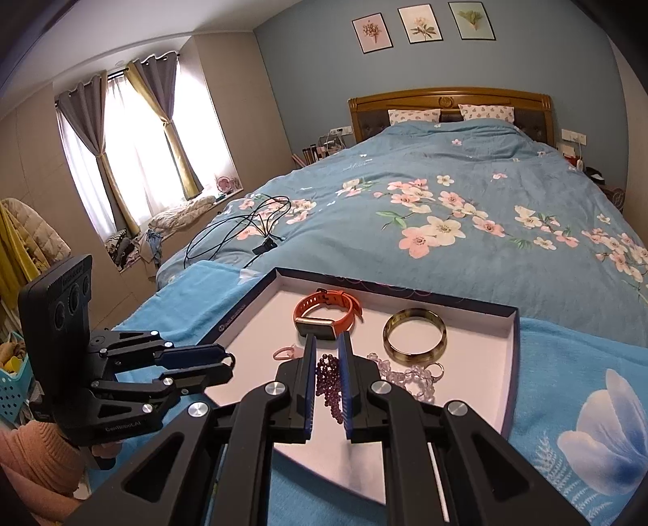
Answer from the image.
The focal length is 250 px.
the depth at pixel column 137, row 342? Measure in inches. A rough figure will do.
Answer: approx. 7 inches
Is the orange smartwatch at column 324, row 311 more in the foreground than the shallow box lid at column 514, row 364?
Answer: no
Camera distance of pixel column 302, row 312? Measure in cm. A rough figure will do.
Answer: approx. 28 centimeters
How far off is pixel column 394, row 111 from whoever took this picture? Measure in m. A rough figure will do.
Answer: approx. 1.65 meters
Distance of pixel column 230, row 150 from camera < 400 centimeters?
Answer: yes
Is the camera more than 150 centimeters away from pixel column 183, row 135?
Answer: yes
